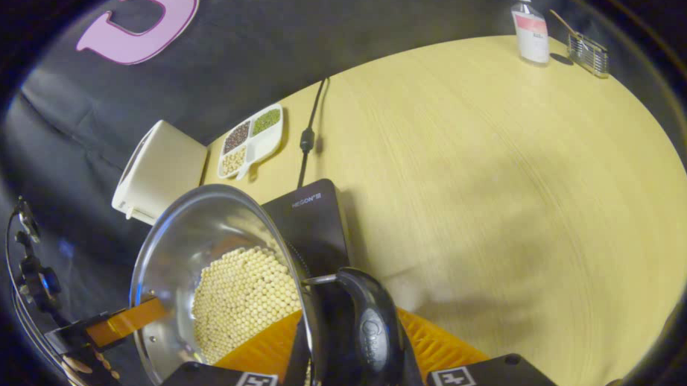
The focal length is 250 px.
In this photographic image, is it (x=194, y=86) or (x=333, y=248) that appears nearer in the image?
(x=333, y=248)

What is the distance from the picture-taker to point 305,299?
11.2 centimetres

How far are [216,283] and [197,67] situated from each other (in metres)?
0.42

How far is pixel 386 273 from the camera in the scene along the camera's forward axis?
21.6 cm

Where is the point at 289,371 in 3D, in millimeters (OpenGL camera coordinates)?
(-22, -82, -70)

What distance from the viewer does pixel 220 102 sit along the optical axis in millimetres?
414

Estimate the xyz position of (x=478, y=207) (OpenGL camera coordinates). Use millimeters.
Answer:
(133, -13, -208)

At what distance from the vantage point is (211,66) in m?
0.33

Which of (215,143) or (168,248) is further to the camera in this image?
(215,143)

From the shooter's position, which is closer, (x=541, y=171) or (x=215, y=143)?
(x=541, y=171)

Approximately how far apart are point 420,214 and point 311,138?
18.8 centimetres

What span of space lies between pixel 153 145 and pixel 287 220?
0.35 meters

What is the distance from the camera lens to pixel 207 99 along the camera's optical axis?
397mm

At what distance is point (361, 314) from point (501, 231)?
16.5 cm

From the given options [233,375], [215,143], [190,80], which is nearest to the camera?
[233,375]

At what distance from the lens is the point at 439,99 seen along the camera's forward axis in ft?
0.98

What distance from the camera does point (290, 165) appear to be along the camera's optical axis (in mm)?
352

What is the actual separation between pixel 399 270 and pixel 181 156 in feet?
1.53

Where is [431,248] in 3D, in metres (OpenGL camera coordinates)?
(0.083, -0.058, -0.210)

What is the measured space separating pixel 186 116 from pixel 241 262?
414 mm

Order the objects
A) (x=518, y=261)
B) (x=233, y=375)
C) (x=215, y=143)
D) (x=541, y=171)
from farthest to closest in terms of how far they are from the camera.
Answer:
(x=215, y=143)
(x=541, y=171)
(x=518, y=261)
(x=233, y=375)

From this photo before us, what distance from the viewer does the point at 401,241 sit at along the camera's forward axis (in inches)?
8.89

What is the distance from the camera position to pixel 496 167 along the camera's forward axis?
0.716 feet
